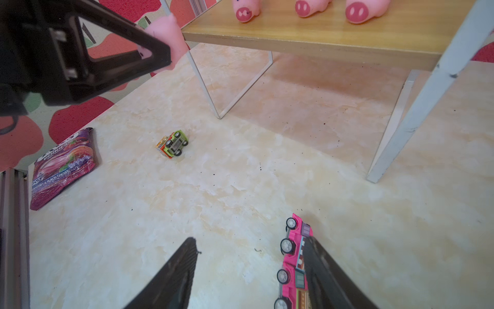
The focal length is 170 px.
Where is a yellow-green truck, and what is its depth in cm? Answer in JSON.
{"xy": [173, 144], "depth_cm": 32.7}
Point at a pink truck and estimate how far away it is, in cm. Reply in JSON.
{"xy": [293, 257], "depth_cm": 17.7}
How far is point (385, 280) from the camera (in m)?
0.17
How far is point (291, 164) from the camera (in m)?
0.27
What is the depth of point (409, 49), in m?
0.11
